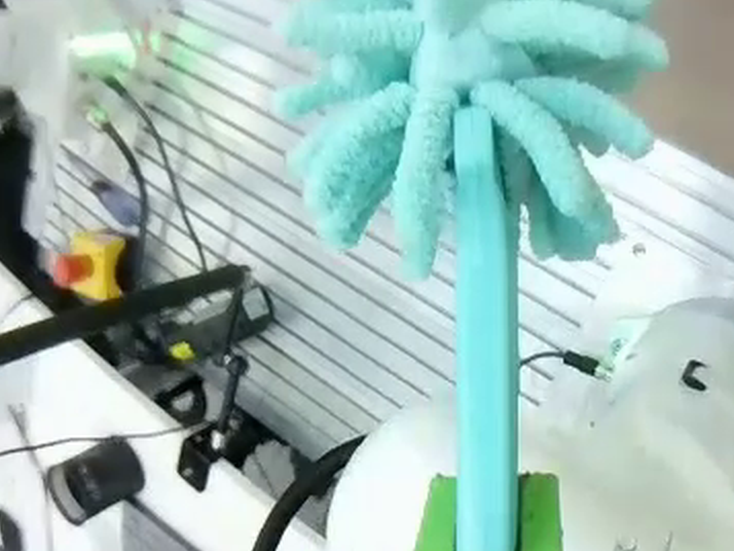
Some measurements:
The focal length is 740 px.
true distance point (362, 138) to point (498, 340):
4 cm.
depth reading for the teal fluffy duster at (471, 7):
12 cm.
